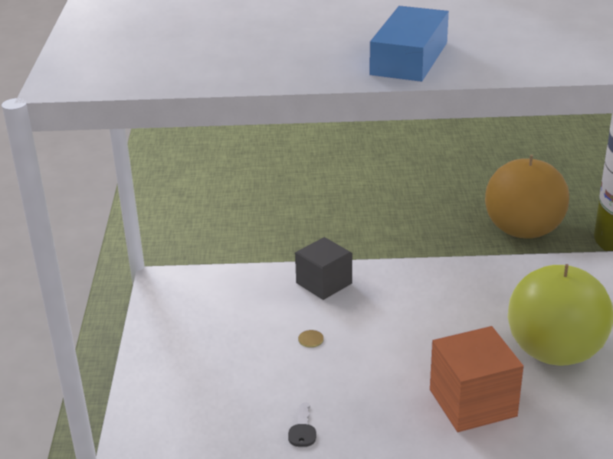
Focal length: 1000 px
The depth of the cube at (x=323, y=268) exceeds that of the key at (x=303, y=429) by 0.112 meters.
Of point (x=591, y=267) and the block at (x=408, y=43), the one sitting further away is point (x=591, y=267).
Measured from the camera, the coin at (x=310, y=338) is 0.783 meters away.
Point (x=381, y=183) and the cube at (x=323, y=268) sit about 0.231 meters from each other.
